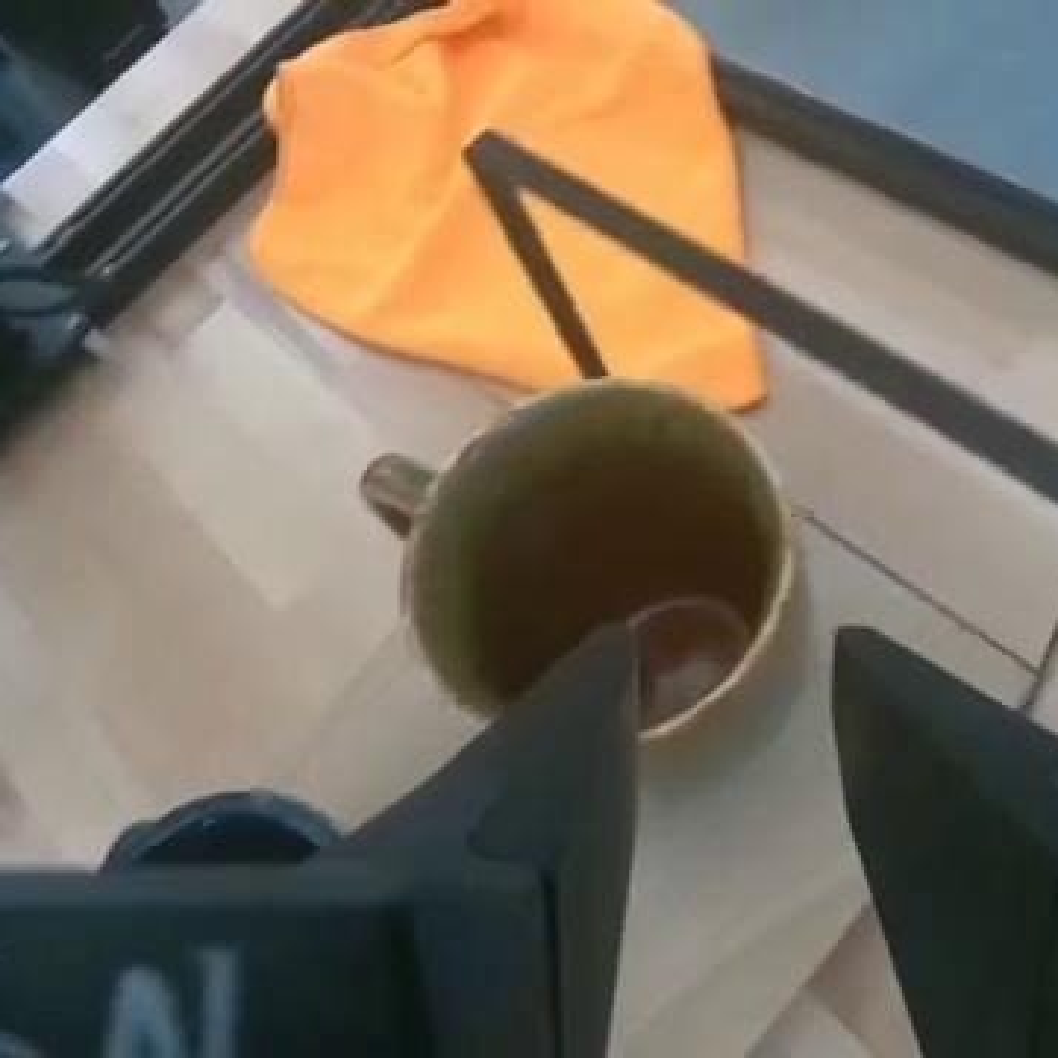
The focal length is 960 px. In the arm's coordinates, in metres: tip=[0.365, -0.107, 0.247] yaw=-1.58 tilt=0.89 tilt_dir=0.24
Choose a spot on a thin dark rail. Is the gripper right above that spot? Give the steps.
Thin dark rail: pixel (797, 324)
Spot straight below the gripper: (898, 927)
Error right in the image ≈ 0.003 m
Error up in the image ≈ 0.110 m
Image right, in the arm's axes = (cos(yaw), sin(yaw)) = (cos(-1.58), sin(-1.58)) = (-0.009, -1.000)
Image up, in the arm's axes = (-sin(yaw), cos(yaw)) = (1.000, -0.009)
Move = error right × image right + error up × image up = 0.003 × (-0.009, -1.000) + 0.110 × (1.000, -0.009) = (0.110, -0.004) m
Goal = tip + move = (0.365, -0.107) + (0.110, -0.004) = (0.475, -0.111) m
Length of the move = √(0.110² + (-0.004)²) = 0.110 m
Lined up (within 0.02 m)? 0.110 ≥ 0.02, so no
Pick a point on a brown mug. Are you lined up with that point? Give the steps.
Brown mug: pixel (589, 559)
Spot straight below the gripper: (898, 927)
Error right in the image ≈ -0.077 m
Error up in the image ≈ 0.100 m
Image right, in the arm's axes = (cos(yaw), sin(yaw)) = (cos(-1.58), sin(-1.58)) = (-0.009, -1.000)
Image up, in the arm's axes = (-sin(yaw), cos(yaw)) = (1.000, -0.009)
Move = error right × image right + error up × image up = -0.077 × (-0.009, -1.000) + 0.100 × (1.000, -0.009) = (0.101, 0.076) m
Goal = tip + move = (0.365, -0.107) + (0.101, 0.076) = (0.466, -0.031) m
Length of the move = √(0.101² + 0.076²) = 0.126 m
Lined up (within 0.02 m)? 0.126 ≥ 0.02, so no
